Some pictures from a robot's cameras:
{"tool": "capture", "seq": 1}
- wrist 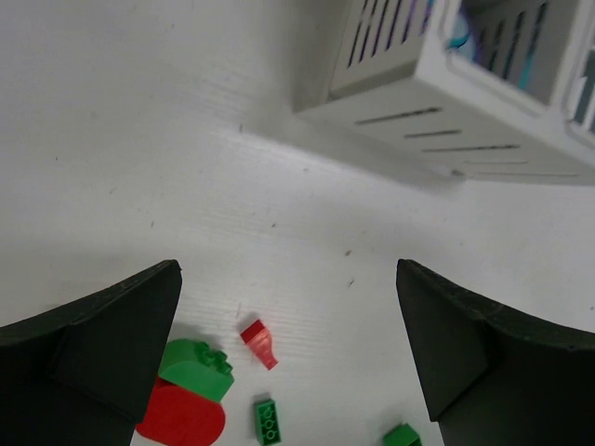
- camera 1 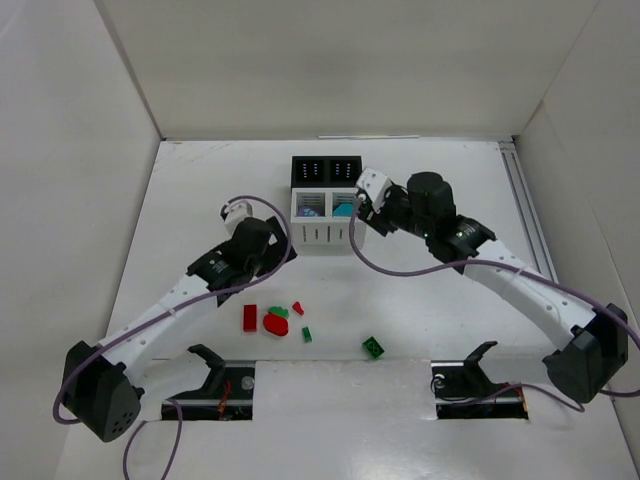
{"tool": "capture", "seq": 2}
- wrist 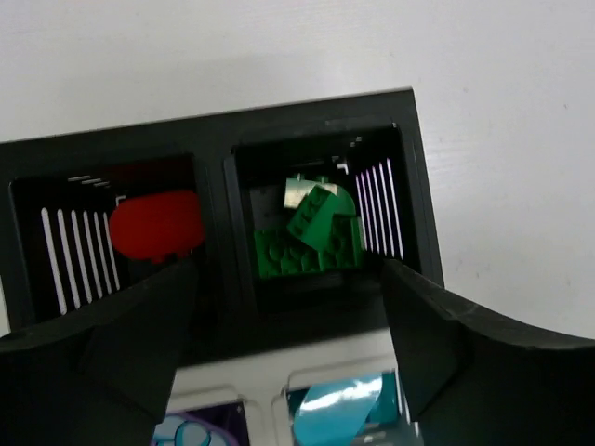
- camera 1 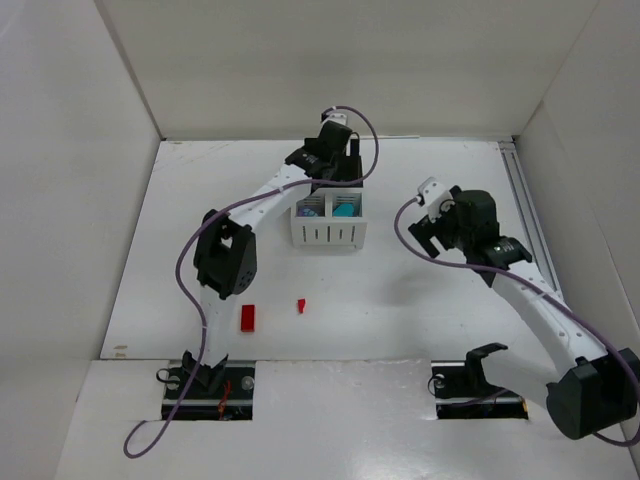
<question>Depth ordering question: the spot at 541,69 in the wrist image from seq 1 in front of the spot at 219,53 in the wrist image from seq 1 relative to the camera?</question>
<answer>yes</answer>
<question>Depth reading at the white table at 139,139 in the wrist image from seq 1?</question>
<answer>around 22.7 cm</answer>
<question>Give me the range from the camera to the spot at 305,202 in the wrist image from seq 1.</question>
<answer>around 28.0 cm</answer>
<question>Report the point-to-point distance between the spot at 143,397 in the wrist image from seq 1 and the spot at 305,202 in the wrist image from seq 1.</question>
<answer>around 18.8 cm</answer>
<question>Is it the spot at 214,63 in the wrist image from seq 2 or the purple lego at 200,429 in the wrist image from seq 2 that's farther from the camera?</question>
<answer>the spot at 214,63 in the wrist image from seq 2</answer>
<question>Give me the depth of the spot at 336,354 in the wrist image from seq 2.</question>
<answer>around 16.3 cm</answer>
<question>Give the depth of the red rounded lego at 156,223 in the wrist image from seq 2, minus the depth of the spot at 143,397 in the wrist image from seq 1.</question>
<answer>10.1 cm</answer>
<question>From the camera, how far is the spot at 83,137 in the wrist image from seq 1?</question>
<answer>around 21.4 cm</answer>
